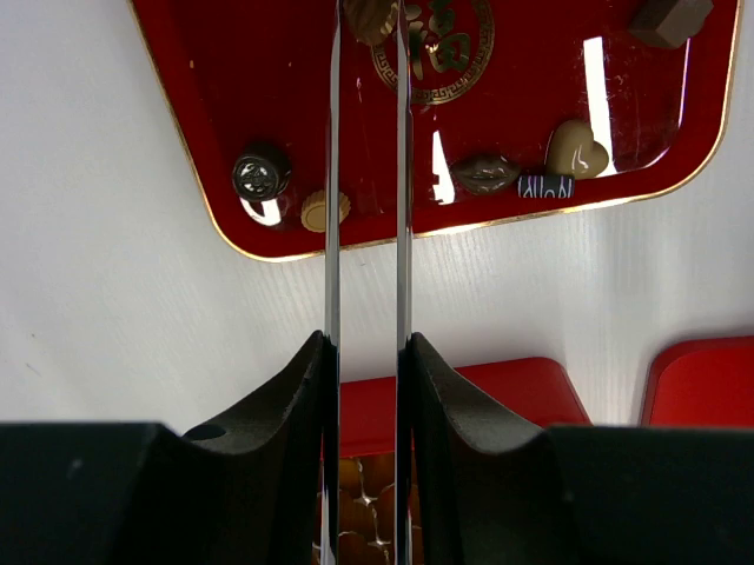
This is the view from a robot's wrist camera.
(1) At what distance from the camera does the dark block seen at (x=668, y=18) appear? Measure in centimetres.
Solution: ~17.8 centimeters.
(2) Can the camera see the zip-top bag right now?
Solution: Nope.
